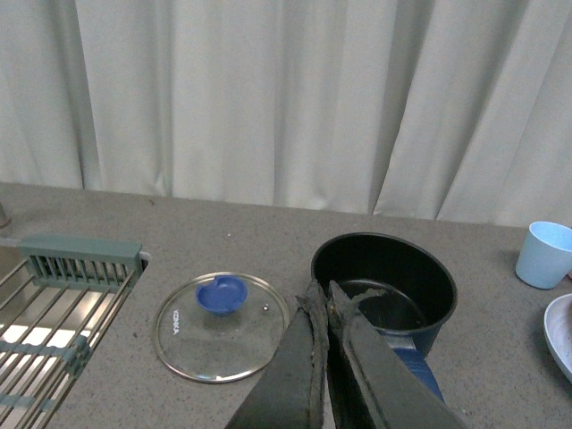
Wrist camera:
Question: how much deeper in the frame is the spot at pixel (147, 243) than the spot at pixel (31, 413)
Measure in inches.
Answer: About 8 inches

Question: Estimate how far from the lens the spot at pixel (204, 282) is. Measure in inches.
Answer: About 20 inches

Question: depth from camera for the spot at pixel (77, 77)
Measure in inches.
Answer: About 25 inches

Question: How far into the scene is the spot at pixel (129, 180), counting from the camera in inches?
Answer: About 28 inches

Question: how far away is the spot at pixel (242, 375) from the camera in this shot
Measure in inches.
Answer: About 15 inches

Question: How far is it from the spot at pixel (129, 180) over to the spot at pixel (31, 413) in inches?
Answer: About 18 inches

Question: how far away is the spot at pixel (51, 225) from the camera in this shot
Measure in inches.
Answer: About 24 inches

